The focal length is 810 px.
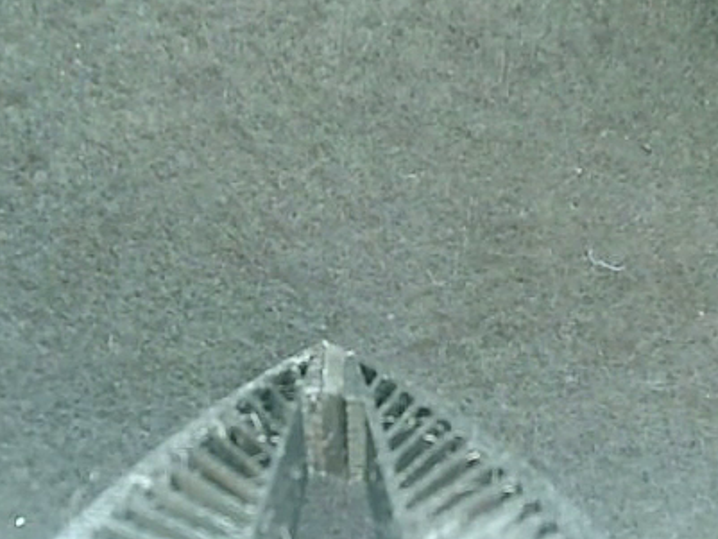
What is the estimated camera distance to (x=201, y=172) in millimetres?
150

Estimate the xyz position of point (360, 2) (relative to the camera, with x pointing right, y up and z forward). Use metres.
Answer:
(0.000, 0.051, 0.154)

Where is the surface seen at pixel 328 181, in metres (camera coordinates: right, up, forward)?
(-0.006, 0.016, 0.150)

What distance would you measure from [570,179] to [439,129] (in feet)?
0.086

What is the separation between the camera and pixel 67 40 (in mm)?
152

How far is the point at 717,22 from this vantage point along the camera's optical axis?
0.508 ft

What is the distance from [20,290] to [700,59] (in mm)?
134

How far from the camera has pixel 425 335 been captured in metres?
0.148

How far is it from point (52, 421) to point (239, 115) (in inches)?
2.52

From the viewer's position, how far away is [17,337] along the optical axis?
0.482ft

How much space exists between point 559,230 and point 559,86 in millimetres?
27

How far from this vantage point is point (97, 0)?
0.153m

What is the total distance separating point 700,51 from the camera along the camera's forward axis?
0.154 m

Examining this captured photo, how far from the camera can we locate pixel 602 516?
0.147 metres

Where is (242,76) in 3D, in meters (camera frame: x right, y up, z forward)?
(-0.022, 0.036, 0.152)

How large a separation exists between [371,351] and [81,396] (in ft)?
0.171

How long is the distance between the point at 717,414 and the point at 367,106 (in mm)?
85

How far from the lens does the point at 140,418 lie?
0.146 metres
